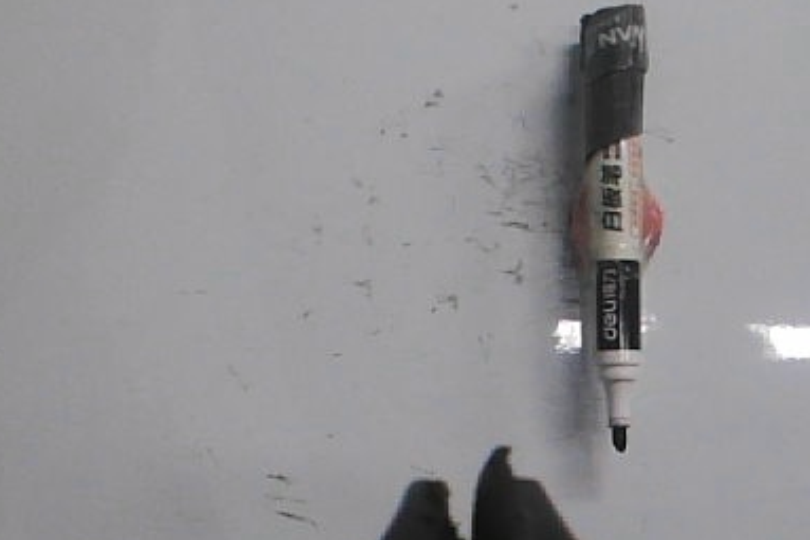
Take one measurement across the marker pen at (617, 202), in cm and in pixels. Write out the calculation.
Actual size ~ 13.1 cm
Opposite edges: (608, 419), (627, 5)
Size in pixels = sqrt((627 - 608)**2 + (419 - 5)**2) = 414 px
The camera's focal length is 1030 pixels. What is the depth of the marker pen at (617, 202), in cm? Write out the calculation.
Distance from the camera = focal length * actual size / size in pixels = 1030 * 13.1 / 414 = 32.6 cm
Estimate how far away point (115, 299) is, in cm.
35.0
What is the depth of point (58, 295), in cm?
35.1
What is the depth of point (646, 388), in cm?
34.5
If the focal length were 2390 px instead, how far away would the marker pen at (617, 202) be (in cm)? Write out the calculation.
Distance from the camera = focal length * actual size / size in pixels = 2390 * 13.1 / 414 = 75.6 cm
